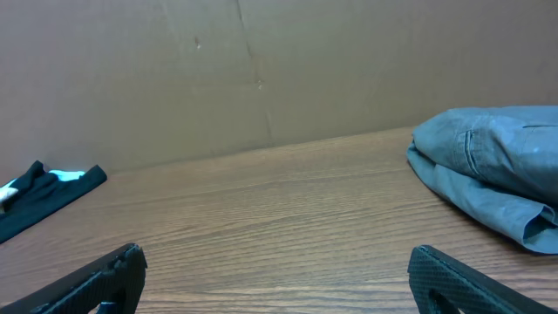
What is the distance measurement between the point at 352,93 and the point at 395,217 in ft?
1.02

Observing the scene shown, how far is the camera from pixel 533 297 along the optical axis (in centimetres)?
24.1

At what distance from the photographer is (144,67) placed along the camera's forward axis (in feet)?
1.96

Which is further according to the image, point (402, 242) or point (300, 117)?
point (300, 117)

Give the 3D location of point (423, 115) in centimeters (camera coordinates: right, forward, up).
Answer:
(31.2, 59.9, 8.6)

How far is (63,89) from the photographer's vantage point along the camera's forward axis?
2.079ft

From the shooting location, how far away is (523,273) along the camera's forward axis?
0.858 feet

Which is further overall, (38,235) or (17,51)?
(17,51)

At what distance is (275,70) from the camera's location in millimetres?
584

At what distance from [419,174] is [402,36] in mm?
281

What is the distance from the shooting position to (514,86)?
0.56 metres

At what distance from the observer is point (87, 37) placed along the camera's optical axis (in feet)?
1.90

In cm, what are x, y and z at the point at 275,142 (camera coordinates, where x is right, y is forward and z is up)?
(-0.3, 65.6, 3.1)

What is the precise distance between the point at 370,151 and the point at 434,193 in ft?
0.54

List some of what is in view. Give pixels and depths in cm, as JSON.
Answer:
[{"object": "brown cardboard wall", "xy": [261, 71], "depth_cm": 58.7}]

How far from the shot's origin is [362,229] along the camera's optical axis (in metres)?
0.36

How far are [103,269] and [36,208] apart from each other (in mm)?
697

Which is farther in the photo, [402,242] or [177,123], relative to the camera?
[177,123]
